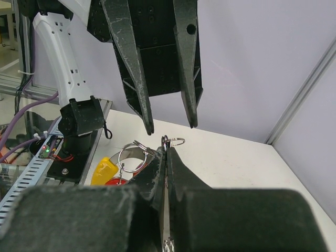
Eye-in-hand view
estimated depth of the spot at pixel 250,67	757mm
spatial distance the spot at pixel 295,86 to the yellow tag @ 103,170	876mm
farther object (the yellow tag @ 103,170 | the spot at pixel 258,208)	The yellow tag @ 103,170
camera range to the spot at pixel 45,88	719mm
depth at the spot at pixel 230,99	823mm
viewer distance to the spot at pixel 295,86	809mm
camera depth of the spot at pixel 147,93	158mm
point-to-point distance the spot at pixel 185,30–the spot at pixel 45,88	718mm
